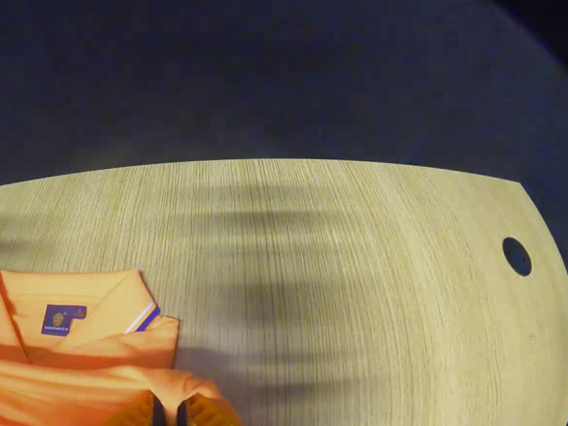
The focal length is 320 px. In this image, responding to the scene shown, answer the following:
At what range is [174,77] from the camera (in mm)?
217

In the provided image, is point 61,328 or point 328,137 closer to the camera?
point 61,328

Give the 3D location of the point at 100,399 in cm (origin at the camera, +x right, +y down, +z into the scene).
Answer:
(-9.0, 11.3, 11.6)

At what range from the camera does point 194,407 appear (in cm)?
10.5

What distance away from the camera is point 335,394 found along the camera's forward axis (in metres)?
0.171

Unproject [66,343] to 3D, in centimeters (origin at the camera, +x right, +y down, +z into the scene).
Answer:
(-14.9, 10.4, 16.2)

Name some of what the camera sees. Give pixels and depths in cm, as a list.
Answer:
- collar [66, 296]: 19.1 cm

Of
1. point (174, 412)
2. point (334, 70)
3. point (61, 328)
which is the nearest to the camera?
point (174, 412)

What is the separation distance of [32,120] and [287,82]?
23.5 centimetres

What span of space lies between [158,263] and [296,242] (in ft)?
0.379

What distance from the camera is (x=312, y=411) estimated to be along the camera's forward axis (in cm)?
16.1

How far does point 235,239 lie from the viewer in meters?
0.256

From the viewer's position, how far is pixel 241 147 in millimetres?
302

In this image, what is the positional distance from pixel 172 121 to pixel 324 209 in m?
0.164

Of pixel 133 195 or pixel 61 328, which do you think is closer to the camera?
pixel 61 328

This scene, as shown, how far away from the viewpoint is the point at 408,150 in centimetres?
31.4

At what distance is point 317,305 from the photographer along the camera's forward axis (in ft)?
0.721

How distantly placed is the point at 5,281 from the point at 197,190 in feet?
0.691
